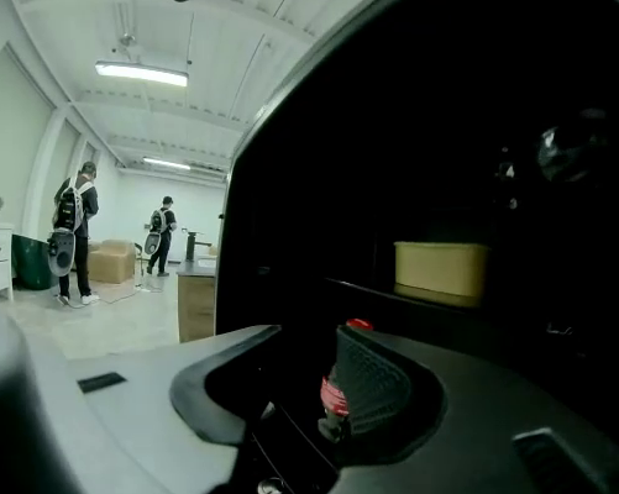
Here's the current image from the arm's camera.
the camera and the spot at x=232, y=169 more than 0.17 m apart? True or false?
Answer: true
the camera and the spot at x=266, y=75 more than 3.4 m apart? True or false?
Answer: false
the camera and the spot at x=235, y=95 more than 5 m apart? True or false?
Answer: false
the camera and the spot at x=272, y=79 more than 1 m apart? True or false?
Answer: true
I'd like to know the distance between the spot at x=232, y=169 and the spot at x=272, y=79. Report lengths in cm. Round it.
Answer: 271
